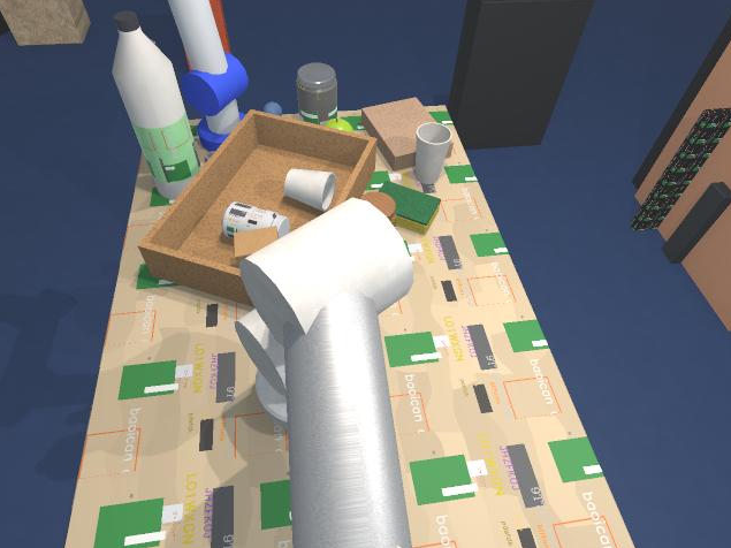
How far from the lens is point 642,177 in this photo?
2.34 m

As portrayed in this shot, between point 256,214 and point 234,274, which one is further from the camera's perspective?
point 256,214

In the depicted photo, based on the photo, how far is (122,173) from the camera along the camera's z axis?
7.645ft

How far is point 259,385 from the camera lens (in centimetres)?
65.8

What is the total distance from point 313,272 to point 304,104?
69.8cm

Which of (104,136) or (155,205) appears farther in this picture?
(104,136)

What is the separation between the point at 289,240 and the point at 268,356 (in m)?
0.17

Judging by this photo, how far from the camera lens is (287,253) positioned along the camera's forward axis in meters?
0.38

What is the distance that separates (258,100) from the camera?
8.968 feet

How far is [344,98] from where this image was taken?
9.110ft

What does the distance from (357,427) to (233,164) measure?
72.9cm

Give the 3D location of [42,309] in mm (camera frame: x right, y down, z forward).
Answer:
(-1206, 131, 1852)

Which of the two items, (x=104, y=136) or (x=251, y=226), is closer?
(x=251, y=226)

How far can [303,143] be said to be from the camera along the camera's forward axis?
0.98m

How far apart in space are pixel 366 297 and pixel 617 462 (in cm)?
153.6

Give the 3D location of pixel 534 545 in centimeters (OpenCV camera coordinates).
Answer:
(19.9, 31.9, 58.3)

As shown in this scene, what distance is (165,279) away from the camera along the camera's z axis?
0.80 meters
